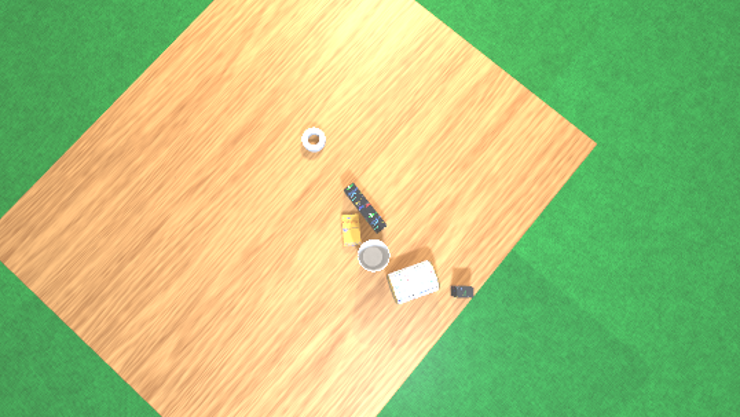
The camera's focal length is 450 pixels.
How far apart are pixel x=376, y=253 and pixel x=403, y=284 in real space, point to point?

~4.5in.

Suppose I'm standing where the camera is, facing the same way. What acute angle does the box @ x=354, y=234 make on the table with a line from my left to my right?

~85°.

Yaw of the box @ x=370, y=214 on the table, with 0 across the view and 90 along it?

~52°.

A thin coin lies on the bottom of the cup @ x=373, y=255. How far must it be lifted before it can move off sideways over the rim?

~3.6in.

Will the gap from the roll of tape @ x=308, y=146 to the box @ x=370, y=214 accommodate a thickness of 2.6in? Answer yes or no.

Yes.

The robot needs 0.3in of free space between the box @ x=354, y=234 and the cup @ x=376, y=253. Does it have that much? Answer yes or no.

Yes.

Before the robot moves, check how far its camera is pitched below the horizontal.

~82°.

